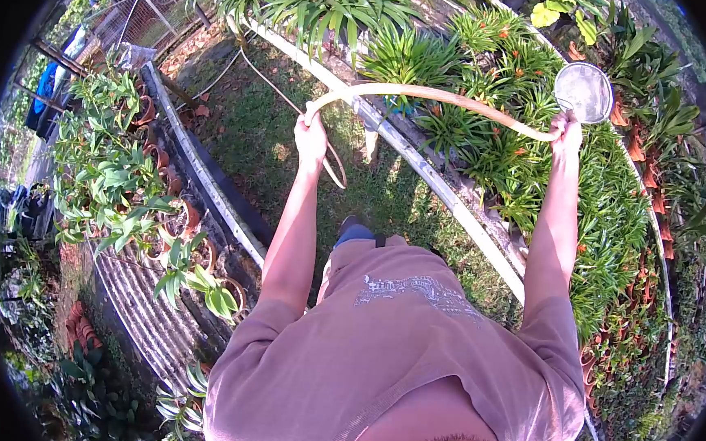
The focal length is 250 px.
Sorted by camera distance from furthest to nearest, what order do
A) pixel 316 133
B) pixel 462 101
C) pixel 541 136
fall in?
pixel 316 133
pixel 541 136
pixel 462 101

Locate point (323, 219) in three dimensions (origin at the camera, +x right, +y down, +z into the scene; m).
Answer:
(-0.172, -0.007, 1.457)

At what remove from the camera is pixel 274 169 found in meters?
1.483

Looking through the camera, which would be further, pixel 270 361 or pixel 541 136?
pixel 541 136

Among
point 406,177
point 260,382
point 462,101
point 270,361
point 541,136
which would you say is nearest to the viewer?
point 260,382

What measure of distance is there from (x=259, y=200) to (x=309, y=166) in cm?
115.2

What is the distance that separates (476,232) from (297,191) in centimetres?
68.9

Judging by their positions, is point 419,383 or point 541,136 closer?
point 419,383

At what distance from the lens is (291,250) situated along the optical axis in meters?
0.411

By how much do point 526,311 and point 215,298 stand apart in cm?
71.6

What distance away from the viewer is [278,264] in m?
0.398

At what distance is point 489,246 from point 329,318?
0.782m

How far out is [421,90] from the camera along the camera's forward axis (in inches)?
11.62

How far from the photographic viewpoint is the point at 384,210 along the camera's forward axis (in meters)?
1.464

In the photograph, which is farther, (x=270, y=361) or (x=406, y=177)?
(x=406, y=177)

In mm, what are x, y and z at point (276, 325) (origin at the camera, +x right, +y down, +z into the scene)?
(-95, 128, 278)

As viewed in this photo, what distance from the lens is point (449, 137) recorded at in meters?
0.684

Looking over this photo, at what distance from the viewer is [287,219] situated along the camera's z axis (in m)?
0.434

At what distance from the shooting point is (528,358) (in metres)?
0.201

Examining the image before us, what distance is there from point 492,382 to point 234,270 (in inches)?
35.10

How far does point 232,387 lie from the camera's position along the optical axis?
17.3 cm

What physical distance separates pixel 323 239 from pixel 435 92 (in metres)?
1.238

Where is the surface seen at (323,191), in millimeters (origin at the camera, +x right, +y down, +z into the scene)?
(-172, -172, 1469)
